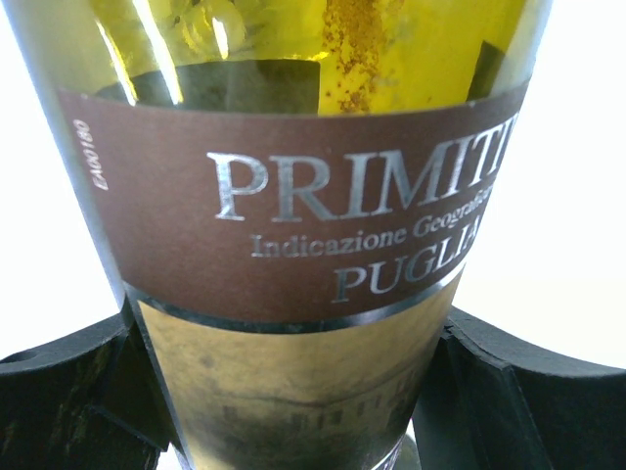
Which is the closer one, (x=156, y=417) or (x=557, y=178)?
(x=156, y=417)

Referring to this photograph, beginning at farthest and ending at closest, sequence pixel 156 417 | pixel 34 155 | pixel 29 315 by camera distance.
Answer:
pixel 29 315
pixel 34 155
pixel 156 417

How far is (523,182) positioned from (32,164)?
1.658 feet

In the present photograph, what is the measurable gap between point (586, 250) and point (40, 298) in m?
0.573

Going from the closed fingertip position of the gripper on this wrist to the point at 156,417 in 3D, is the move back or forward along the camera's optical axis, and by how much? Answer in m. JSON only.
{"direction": "back", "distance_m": 0.118}

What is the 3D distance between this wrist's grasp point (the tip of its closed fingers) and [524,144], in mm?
199

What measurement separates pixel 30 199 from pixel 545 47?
1.746 ft

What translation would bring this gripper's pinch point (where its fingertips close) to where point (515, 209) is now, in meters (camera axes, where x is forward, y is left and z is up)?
(0.113, -0.144, 0.040)

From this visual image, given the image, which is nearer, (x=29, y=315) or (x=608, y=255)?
(x=608, y=255)

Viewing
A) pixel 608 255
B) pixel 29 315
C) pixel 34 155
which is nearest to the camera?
pixel 608 255

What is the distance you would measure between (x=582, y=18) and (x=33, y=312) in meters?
0.615

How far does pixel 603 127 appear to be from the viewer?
0.741 feet

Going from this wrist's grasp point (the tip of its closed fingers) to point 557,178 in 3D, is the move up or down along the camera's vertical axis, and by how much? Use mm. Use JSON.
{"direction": "up", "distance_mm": 58}

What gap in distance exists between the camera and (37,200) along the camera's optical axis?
0.452m

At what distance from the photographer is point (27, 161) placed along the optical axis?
43.7cm

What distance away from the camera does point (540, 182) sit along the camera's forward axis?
25.1cm

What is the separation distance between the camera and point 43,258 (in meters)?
0.471

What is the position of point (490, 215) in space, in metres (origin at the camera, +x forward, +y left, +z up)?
(0.274, -0.126, 0.017)

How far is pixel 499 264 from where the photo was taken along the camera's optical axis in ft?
0.894

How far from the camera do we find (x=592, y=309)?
23.6 cm

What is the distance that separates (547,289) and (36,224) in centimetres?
53.6

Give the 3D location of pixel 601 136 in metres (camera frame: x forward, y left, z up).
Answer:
(0.227, -0.171, 0.062)

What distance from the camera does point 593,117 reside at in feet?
0.751

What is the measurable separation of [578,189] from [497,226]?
5.4cm

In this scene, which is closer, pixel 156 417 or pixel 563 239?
pixel 156 417

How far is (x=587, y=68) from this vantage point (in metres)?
0.229

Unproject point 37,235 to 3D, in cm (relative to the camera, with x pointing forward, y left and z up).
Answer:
(46.2, 33.9, 0.5)
